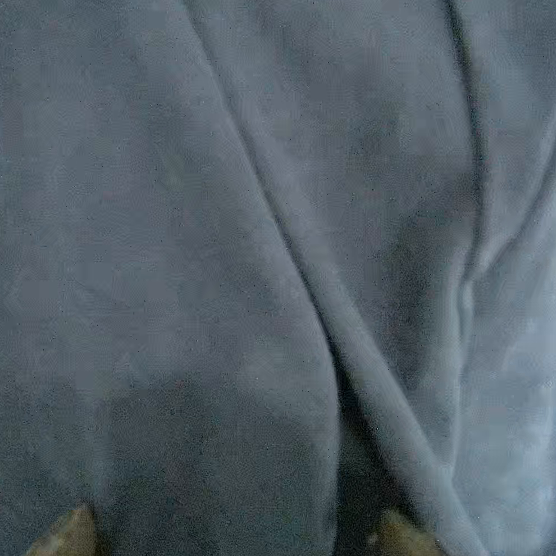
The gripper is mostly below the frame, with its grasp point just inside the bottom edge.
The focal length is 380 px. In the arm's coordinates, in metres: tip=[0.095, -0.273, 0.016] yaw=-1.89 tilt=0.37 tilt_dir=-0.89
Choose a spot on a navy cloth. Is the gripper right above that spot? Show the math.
Navy cloth: pixel (191, 261)
Where the gripper would land: (219, 524)
Gap right in the picture: about -0.006 m
Gap up in the picture: about 0.065 m
Picture right, in the arm's axes = (cos(yaw), sin(yaw)) = (cos(-1.89), sin(-1.89)) = (-0.314, -0.949)
Picture up, in the arm's axes = (-sin(yaw), cos(yaw)) = (0.949, -0.314)
Move = gap right * picture right + gap up * picture up = -0.006 * (-0.314, -0.949) + 0.065 * (0.949, -0.314) = (0.064, -0.015) m
Target = tip + move = (0.095, -0.273) + (0.064, -0.015) = (0.159, -0.288) m
Distance to move = sqrt(0.064^2 + (-0.015)^2) = 0.066 m
Lined up (within 0.02 m)? 0.066 >= 0.02, so no
